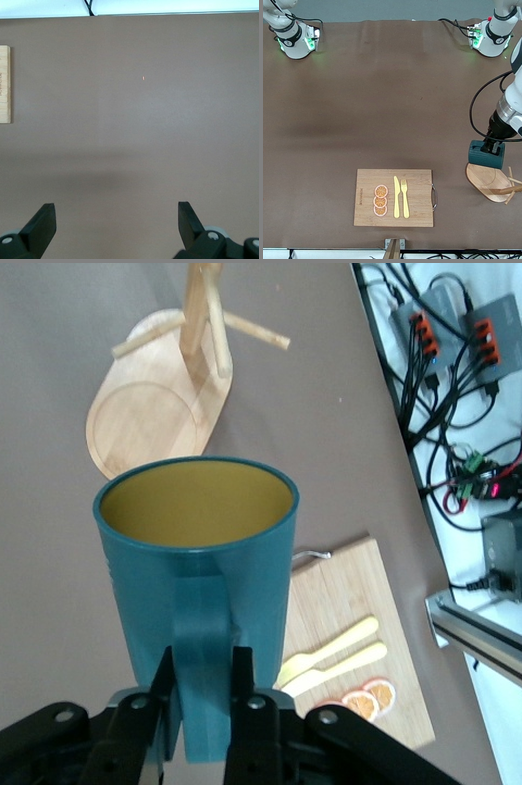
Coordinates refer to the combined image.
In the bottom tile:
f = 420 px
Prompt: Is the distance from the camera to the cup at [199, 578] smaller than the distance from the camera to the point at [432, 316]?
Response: yes

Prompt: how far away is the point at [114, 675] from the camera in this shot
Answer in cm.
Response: 53.0 centimeters

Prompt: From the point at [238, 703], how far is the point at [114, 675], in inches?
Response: 18.6 inches

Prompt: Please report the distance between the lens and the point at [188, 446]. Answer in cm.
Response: 50.2 centimeters

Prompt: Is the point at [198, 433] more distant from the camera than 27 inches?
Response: no

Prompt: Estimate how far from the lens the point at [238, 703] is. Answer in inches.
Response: 4.7 inches

